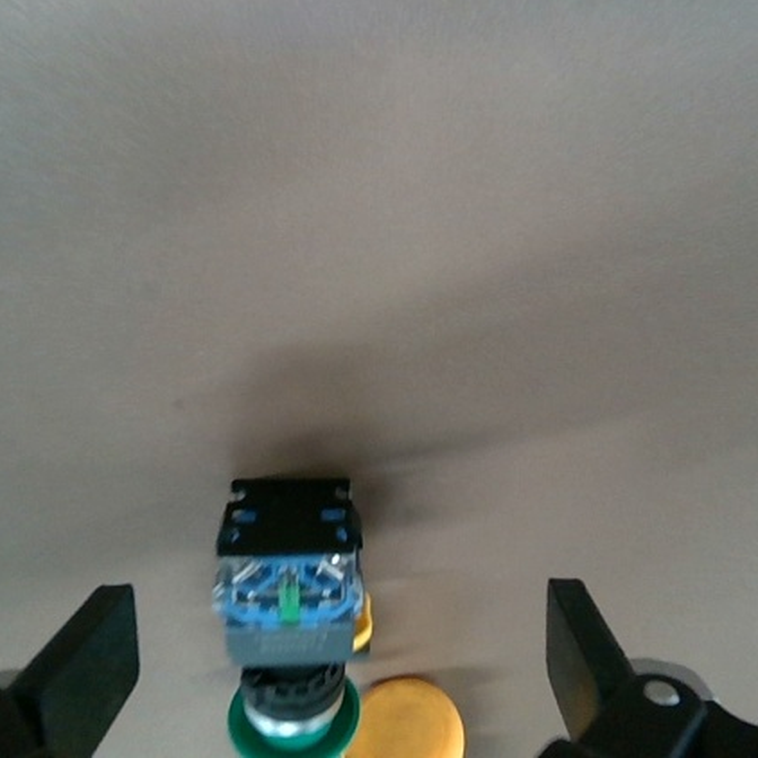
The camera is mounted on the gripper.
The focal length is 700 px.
To point the jaws dead-on at the yellow-capped button at x=410, y=719, how much should they move horizontally and vertically in the end effector's frame, in millimetres?
right 17 / down 64
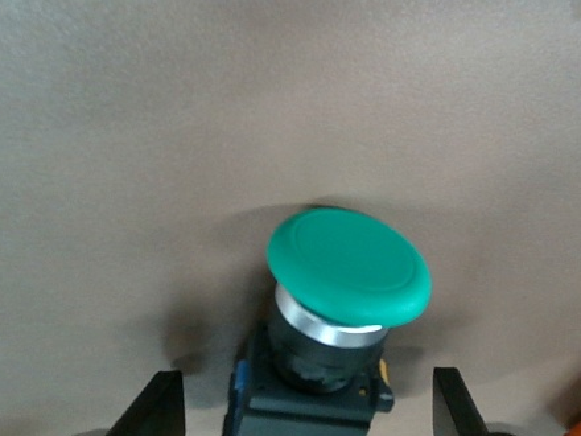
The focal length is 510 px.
To point the jaws dead-on at the green-capped button at x=336, y=328, how much should they move horizontally and vertically in the end effector's frame, in millimetres?
right 9 / up 37
